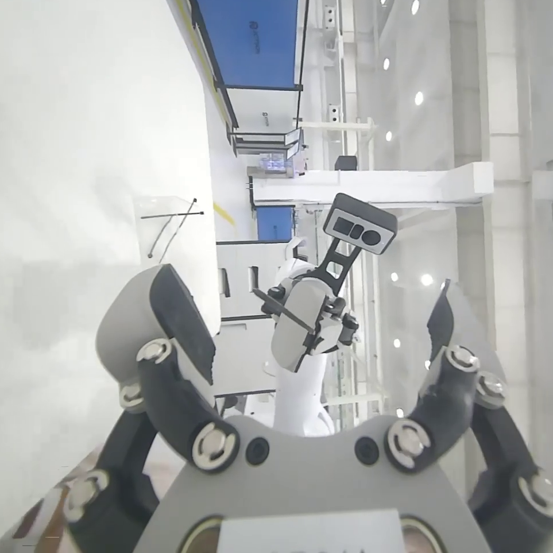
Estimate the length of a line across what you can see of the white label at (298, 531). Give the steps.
Real span ≈ 3.4 cm
Edges: (220, 531), (401, 531)
Span in the image = 401 − 220 = 181 px
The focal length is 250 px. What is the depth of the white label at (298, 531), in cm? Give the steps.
Distance = focal length × real span ÷ span in the image = 250 × 3.4 ÷ 181 = 4.7 cm
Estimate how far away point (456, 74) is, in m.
3.416
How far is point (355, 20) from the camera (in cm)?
440.6
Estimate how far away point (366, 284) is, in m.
4.838
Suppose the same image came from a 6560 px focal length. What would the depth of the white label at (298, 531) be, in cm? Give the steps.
Distance = focal length × real span ÷ span in the image = 6560 × 3.4 ÷ 181 = 123.2 cm
